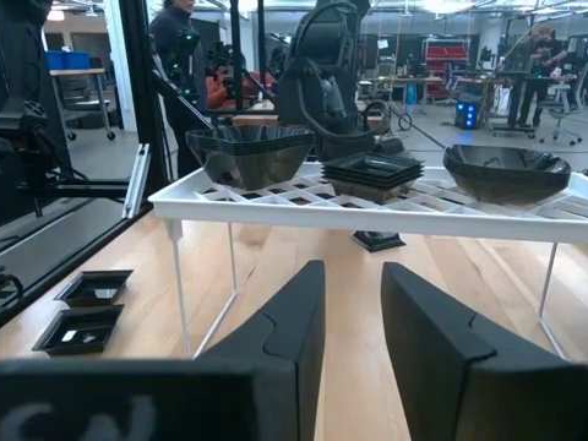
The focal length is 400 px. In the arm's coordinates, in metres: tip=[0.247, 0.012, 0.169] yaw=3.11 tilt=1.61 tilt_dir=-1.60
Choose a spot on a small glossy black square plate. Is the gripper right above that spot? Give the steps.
Small glossy black square plate: pixel (93, 289)
Where the gripper would land: below the image
Offset right in the image ≈ -0.258 m
Offset up in the image ≈ 0.292 m
Image right, in the arm's axes = (cos(yaw), sin(yaw)) = (cos(3.11), sin(3.11)) = (-1.000, 0.032)
Image up, in the arm's axes = (-sin(yaw), cos(yaw)) = (-0.032, -1.000)
Move = offset right × image right + offset up × image up = -0.258 × (-1.000, 0.032) + 0.292 × (-0.032, -1.000) = (0.249, -0.300) m
Goal = tip + move = (0.247, 0.012) + (0.249, -0.300) = (0.496, -0.288) m
Length of the move = √(0.249² + (-0.300)²) = 0.390 m
Lined up (within 0.02 m)? 0.390 ≥ 0.02, so no
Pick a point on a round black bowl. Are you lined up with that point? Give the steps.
Round black bowl: pixel (505, 175)
Where the gripper would land: below the image
Offset right in the image ≈ 0.123 m
Offset up in the image ≈ 0.184 m
Image right, in the arm's axes = (cos(yaw), sin(yaw)) = (cos(3.11), sin(3.11)) = (-1.000, 0.032)
Image up, in the arm's axes = (-sin(yaw), cos(yaw)) = (-0.032, -1.000)
Move = offset right × image right + offset up × image up = 0.123 × (-1.000, 0.032) + 0.184 × (-0.032, -1.000) = (-0.129, -0.180) m
Goal = tip + move = (0.247, 0.012) + (-0.129, -0.180) = (0.118, -0.168) m
Length of the move = √((-0.129)² + (-0.180)²) = 0.221 m
Lined up (within 0.02 m)? 0.221 ≥ 0.02, so no
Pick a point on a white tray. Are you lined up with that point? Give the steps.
White tray: pixel (586, 214)
Where the gripper would land: below the image
Offset right in the image ≈ 0.181 m
Offset up in the image ≈ 0.174 m
Image right, in the arm's axes = (cos(yaw), sin(yaw)) = (cos(3.11), sin(3.11)) = (-1.000, 0.032)
Image up, in the arm's axes = (-sin(yaw), cos(yaw)) = (-0.032, -1.000)
Move = offset right × image right + offset up × image up = 0.181 × (-1.000, 0.032) + 0.174 × (-0.032, -1.000) = (-0.187, -0.168) m
Goal = tip + move = (0.247, 0.012) + (-0.187, -0.168) = (0.060, -0.156) m
Length of the move = √((-0.187)² + (-0.168)²) = 0.251 m
Lined up (within 0.02 m)? 0.251 ≥ 0.02, so no
